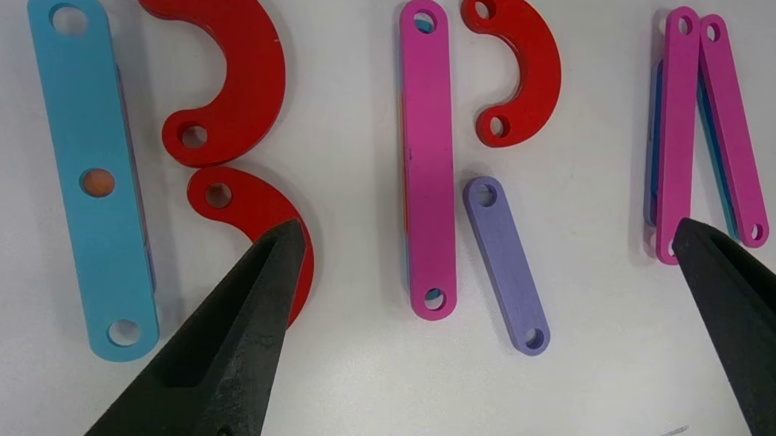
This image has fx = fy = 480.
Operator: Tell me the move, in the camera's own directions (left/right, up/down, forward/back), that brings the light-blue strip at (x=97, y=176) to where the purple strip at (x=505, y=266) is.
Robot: 141 millimeters right, then 31 millimeters down, then 61 millimeters forward
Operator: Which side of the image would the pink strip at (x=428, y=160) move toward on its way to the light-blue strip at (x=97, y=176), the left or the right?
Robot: left
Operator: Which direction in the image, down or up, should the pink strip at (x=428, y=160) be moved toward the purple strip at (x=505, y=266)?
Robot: down
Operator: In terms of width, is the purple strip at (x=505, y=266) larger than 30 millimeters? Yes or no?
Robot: no
